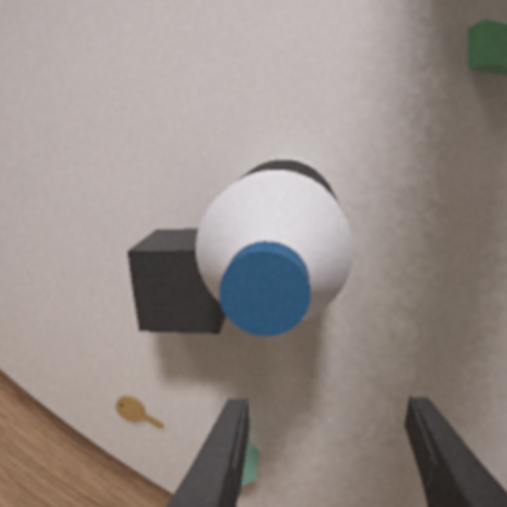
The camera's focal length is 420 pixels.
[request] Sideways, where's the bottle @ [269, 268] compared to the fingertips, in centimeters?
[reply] Left: 1.9 centimeters
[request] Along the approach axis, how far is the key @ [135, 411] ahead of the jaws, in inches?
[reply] 6.9 inches
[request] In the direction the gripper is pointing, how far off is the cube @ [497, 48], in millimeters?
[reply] 141 millimeters
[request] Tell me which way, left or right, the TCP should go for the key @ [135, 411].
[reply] Left
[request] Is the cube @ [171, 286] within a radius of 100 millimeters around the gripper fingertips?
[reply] No
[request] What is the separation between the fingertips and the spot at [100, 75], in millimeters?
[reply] 263 millimeters
